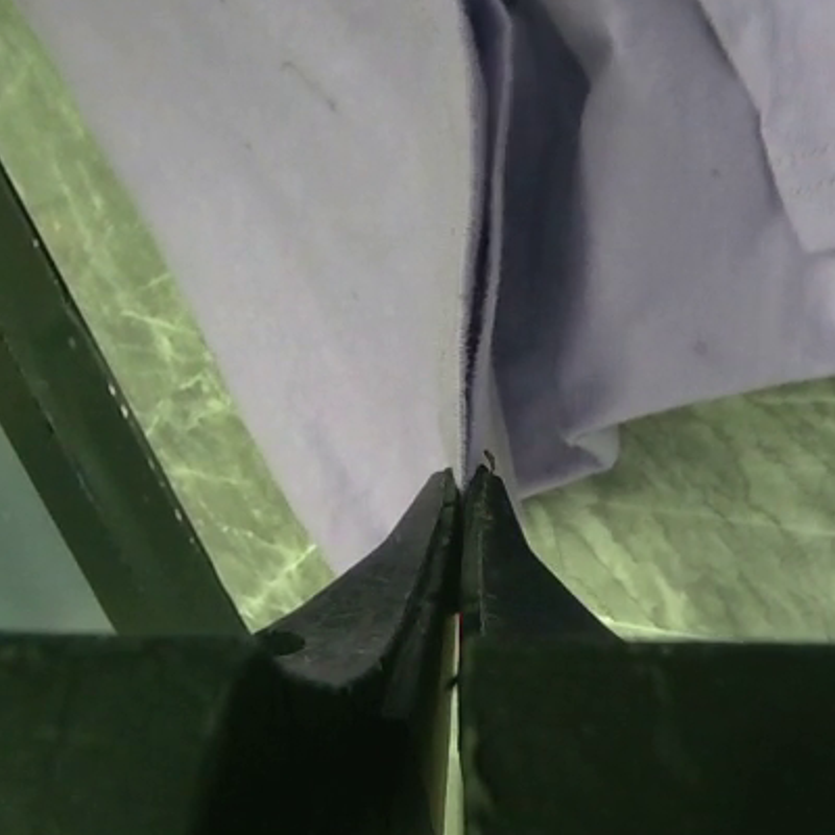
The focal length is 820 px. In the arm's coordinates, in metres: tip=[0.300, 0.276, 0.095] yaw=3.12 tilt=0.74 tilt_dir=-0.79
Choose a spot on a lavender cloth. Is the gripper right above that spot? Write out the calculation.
Lavender cloth: pixel (760, 138)
Going straight down, the gripper lands at: (633, 375)
Gap right in the picture ≈ 0.025 m
Gap up in the picture ≈ 0.058 m
Picture right, in the arm's axes = (cos(yaw), sin(yaw)) = (cos(3.12), sin(3.12)) = (-1.000, 0.022)
Picture up, in the arm's axes = (-sin(yaw), cos(yaw)) = (-0.022, -1.000)
Move = gap right × picture right + gap up × picture up = 0.025 × (-1.000, 0.022) + 0.058 × (-0.022, -1.000) = (-0.026, -0.057) m
Target = tip + move = (0.300, 0.276) + (-0.026, -0.057) = (0.274, 0.219) m
Length of the move = √((-0.026)² + (-0.057)²) = 0.063 m
Lined up (within 0.02 m)? 0.063 ≥ 0.02, so no
